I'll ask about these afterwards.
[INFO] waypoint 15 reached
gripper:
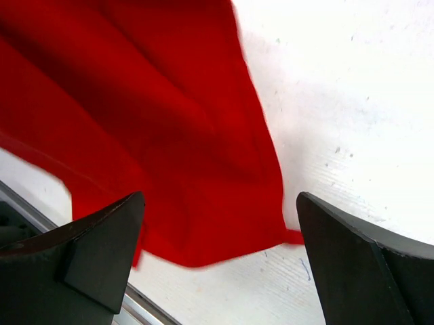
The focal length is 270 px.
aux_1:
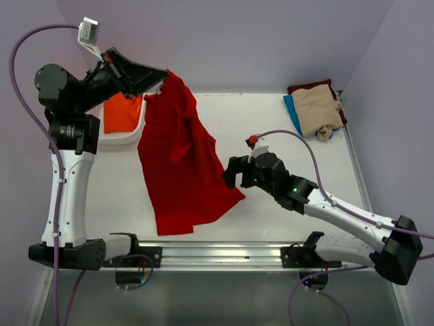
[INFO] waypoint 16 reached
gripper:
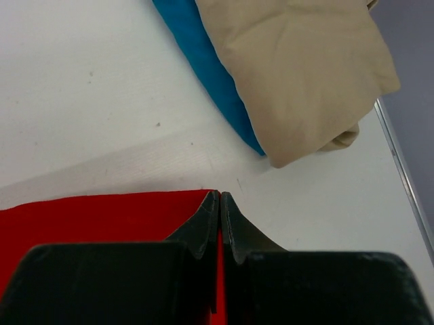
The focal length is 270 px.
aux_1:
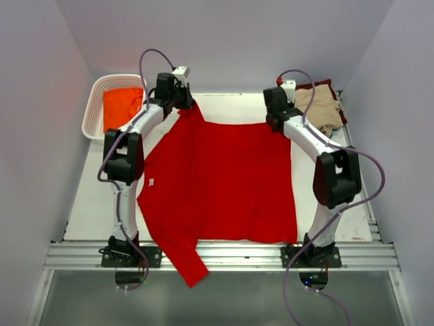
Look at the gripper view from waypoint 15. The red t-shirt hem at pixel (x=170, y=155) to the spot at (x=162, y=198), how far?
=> about 57 mm
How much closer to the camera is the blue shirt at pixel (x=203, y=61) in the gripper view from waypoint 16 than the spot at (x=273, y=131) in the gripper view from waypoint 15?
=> 49 mm
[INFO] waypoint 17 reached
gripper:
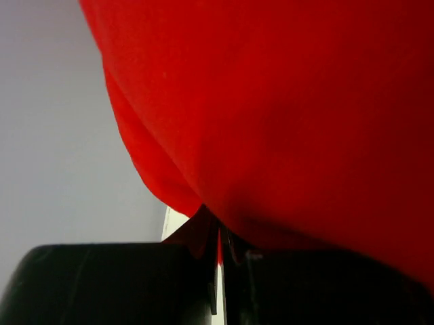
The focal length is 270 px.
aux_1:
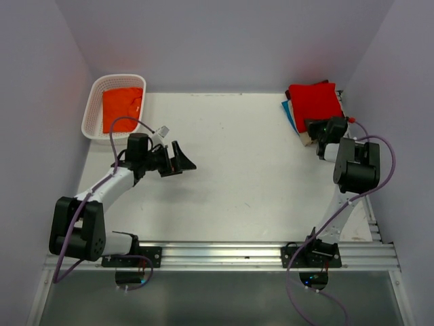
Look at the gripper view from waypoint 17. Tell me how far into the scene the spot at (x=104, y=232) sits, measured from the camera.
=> about 578 mm
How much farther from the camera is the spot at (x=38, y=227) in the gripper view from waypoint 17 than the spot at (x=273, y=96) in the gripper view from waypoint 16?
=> 240 mm
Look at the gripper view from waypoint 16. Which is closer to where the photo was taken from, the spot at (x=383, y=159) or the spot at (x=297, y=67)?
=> the spot at (x=297, y=67)
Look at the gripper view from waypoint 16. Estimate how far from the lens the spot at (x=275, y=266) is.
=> about 32 mm
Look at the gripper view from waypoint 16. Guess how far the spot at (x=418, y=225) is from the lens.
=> about 372 mm
